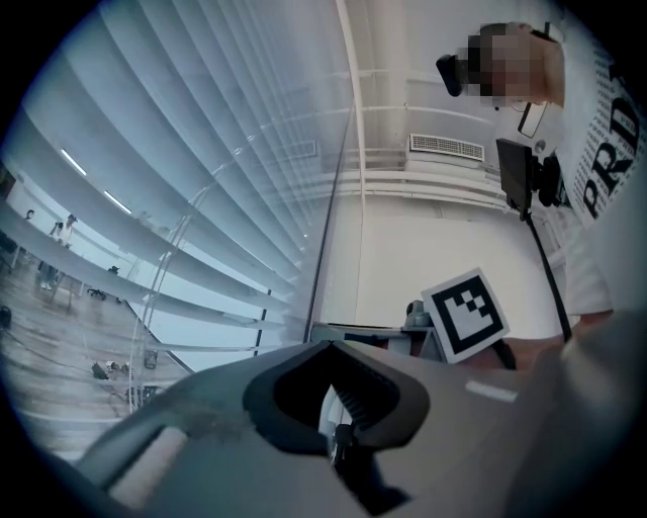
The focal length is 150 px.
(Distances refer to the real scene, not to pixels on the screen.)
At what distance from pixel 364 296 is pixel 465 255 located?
1.38 m

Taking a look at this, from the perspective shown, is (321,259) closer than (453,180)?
Yes

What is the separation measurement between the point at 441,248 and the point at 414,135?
130.1 cm

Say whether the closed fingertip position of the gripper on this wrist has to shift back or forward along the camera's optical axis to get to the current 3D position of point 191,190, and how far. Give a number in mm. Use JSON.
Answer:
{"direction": "back", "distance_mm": 37}

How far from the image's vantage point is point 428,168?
54.22 inches

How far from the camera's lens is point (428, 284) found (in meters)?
1.43

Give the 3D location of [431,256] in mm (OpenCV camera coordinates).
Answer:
(1182, -41, 1542)

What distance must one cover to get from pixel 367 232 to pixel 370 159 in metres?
0.93

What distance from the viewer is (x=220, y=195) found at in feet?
0.29

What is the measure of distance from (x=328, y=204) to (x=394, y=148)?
79.63 inches

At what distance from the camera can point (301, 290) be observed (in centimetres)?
19.2

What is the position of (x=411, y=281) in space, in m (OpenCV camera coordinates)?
(0.880, 0.226, 1.461)

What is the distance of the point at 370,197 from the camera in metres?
1.96

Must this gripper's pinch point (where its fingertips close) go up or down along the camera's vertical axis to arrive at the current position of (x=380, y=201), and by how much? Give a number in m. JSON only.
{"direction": "up", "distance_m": 0.840}

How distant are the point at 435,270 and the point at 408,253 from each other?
351 mm

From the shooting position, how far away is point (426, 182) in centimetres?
149.8

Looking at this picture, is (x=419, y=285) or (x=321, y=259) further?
(x=419, y=285)

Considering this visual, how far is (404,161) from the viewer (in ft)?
4.99

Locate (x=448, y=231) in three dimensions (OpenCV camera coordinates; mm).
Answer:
(1561, -374, 1650)

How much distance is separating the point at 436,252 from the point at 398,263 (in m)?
0.51

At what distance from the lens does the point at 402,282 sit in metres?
1.47

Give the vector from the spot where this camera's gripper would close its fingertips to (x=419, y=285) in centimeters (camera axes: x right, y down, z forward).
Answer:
(94.5, 21.4, 132.6)

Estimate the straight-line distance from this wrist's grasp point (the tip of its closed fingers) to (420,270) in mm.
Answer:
1705

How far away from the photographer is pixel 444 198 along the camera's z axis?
1.53 meters
